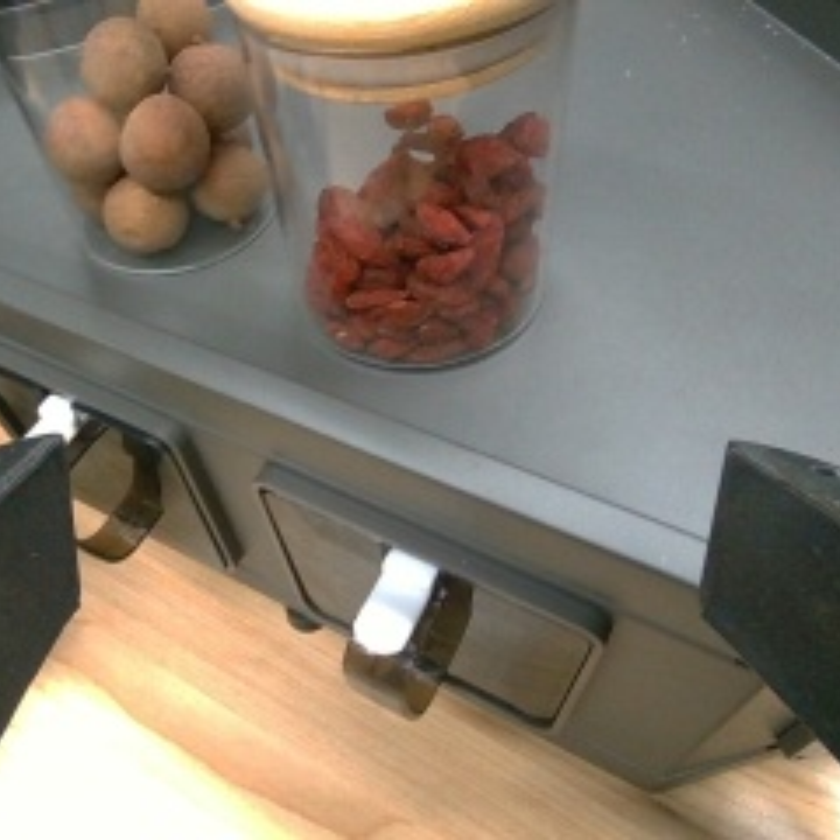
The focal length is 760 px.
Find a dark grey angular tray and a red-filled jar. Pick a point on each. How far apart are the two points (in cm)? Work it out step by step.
Dark grey angular tray: pixel (803, 302), depth ≈ 18.0 cm
Red-filled jar: pixel (407, 85), depth ≈ 12.6 cm
Difference across the image ≈ 10.4 cm
Depth difference = 18.0 - 12.6 = 5.4 cm
Distance = √(difference across the image² + depth difference²) = √(10.4² + 5.4²) = 11.7 cm
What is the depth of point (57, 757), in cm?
26.1
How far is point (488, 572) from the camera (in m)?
0.157
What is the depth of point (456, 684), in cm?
22.2
